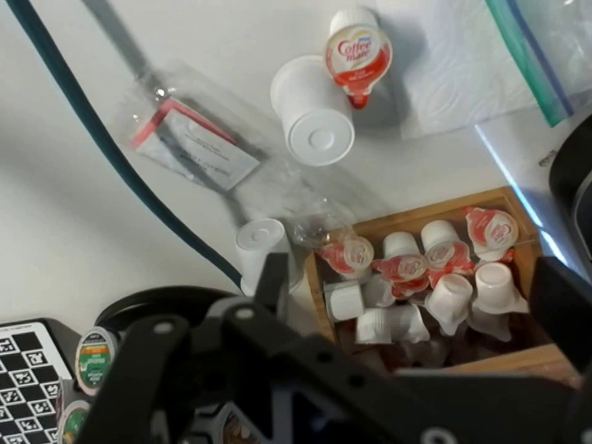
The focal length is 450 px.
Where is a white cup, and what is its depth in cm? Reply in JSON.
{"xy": [311, 105], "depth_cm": 23.2}
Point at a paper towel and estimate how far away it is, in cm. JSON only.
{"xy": [459, 82], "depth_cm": 27.5}
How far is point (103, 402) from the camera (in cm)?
8.4
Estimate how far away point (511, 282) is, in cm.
34.8
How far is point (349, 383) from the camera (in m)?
0.084
